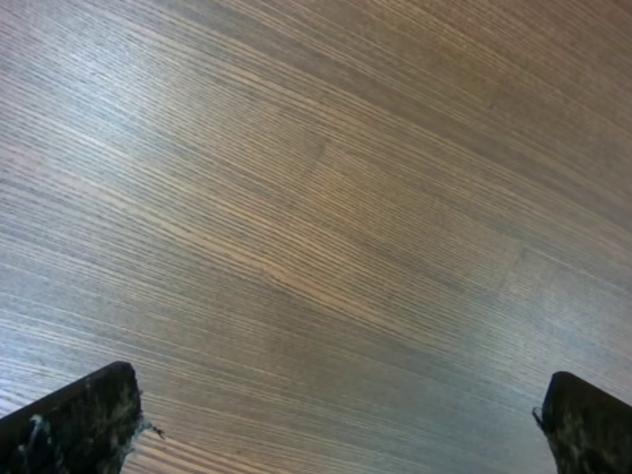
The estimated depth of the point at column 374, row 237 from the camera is 28.8 centimeters.
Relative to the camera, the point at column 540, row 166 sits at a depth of 29.8 centimeters.
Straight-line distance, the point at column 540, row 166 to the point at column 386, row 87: 12.8 centimeters.
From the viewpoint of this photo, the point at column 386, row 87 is 27.4 centimeters away.
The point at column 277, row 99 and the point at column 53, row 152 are 13.1 centimeters apart.
